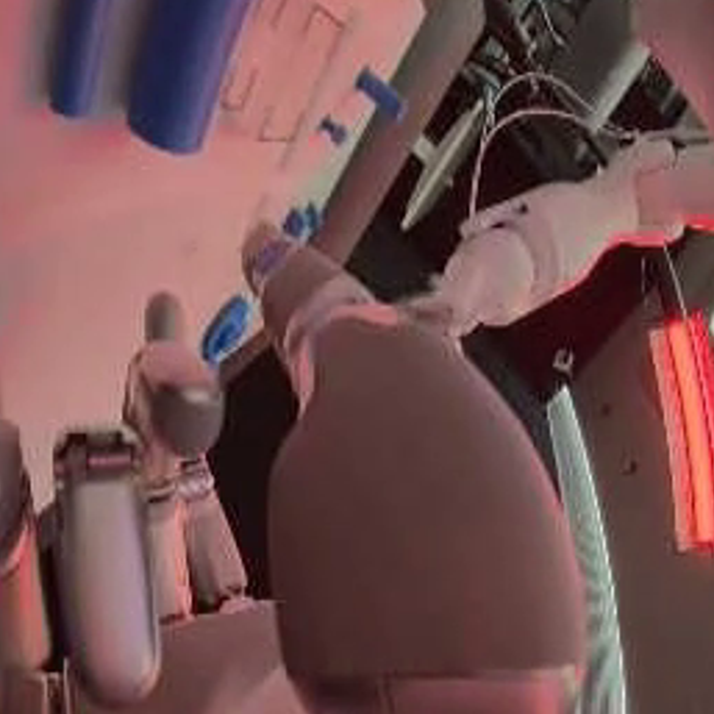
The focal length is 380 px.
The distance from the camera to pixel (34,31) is 67 mm.
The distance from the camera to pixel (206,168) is 192 mm.
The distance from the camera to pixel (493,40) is 714 mm.
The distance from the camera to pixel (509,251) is 433 mm.
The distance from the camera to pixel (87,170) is 116 mm.
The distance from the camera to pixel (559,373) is 2987 mm.
